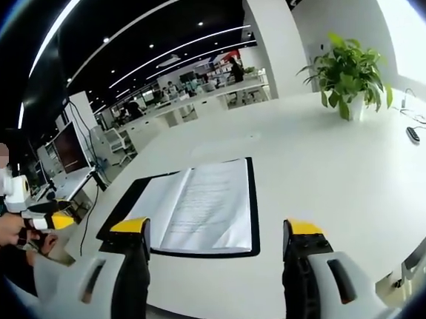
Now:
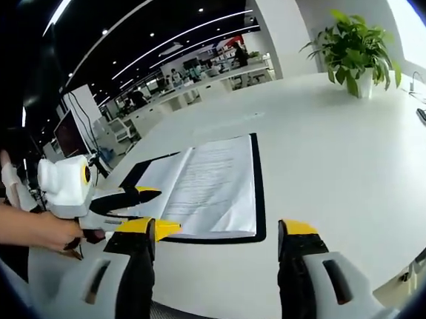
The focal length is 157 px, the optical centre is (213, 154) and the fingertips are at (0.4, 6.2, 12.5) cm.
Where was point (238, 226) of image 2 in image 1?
[236, 242]
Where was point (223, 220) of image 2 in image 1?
[223, 238]
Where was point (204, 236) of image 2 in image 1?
[206, 251]
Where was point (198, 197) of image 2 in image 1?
[200, 217]
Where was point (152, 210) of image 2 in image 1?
[156, 228]
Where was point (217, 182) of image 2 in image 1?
[216, 203]
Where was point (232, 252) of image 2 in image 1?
[231, 265]
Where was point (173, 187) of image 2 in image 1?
[175, 207]
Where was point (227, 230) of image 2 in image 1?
[226, 246]
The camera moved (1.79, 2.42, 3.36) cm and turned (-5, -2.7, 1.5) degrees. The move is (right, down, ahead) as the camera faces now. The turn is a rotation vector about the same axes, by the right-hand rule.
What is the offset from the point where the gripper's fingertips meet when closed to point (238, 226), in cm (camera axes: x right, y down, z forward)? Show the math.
Match in image 1: (236, 242)
Lens distortion: too large to triangulate
Estimated depth ≈ 21.1 cm
Right of the camera ≈ 3.8 cm
Down from the camera ≈ 10.6 cm
From the fingertips = (right, down, depth) - fingertips = (3.8, 10.6, 21.1) - (0.4, 6.2, 12.5) = (3.4, 4.4, 8.6) cm
If I closed now, would that point be between the fingertips? no
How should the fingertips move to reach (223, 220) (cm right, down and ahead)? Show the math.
Match in image 1: (223, 238)
Lens distortion: too large to triangulate
Estimated depth ≈ 23.0 cm
Right of the camera ≈ 1.6 cm
Down from the camera ≈ 10.3 cm
From the fingertips = (right, down, depth) - fingertips = (1.6, 10.3, 23.0) - (0.4, 6.2, 12.5) = (1.2, 4.1, 10.5) cm
If I closed now, would that point be between the fingertips? no
